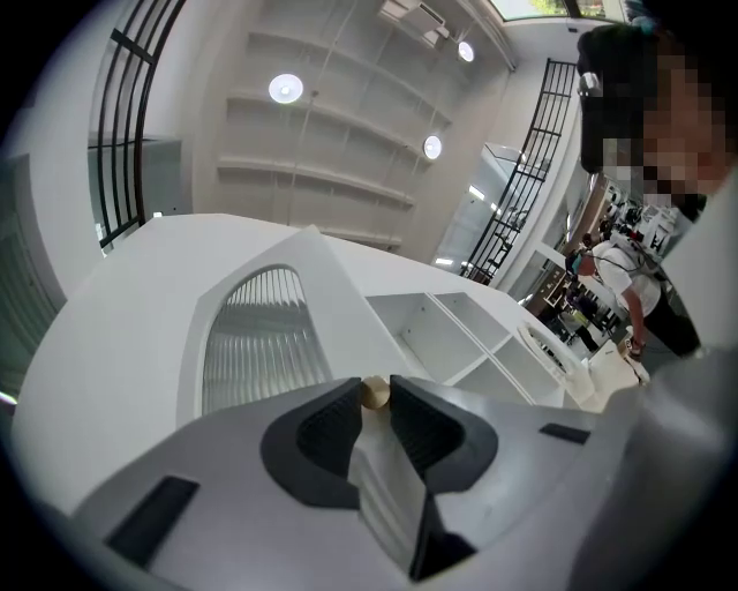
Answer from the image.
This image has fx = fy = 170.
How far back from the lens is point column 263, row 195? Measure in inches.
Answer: 123.5
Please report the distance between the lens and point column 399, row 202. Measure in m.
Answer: 4.829
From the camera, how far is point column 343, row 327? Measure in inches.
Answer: 5.9
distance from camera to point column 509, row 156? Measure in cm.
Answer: 353.1
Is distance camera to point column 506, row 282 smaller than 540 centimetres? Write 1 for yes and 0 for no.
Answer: 1
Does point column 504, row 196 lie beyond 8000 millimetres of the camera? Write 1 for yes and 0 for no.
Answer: 0
